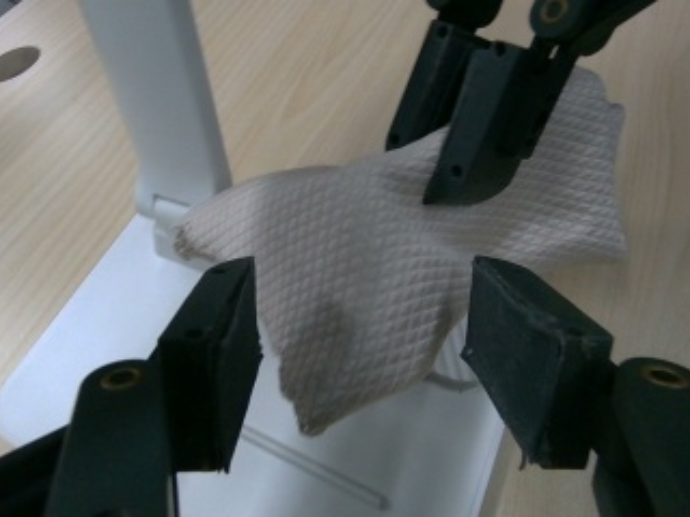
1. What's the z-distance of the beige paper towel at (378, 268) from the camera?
I'd say 11.2 cm.
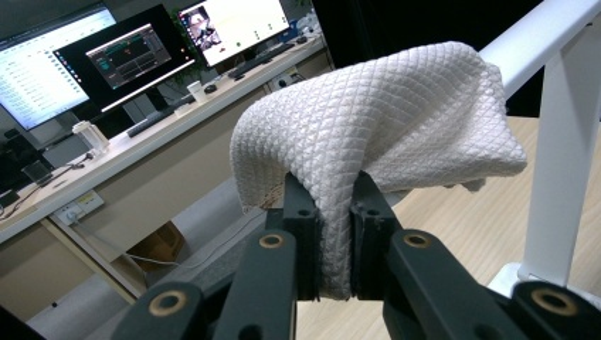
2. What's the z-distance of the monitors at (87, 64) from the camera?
I'd say 157.4 cm.
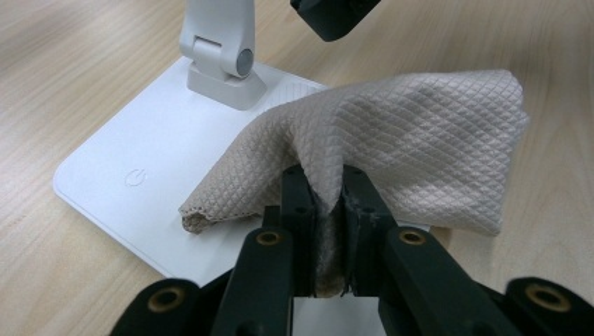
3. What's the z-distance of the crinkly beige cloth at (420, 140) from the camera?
I'd say 9.0 cm.
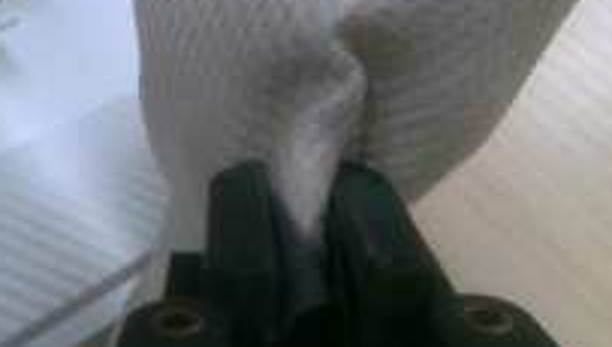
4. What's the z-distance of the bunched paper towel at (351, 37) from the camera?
I'd say 9.0 cm.
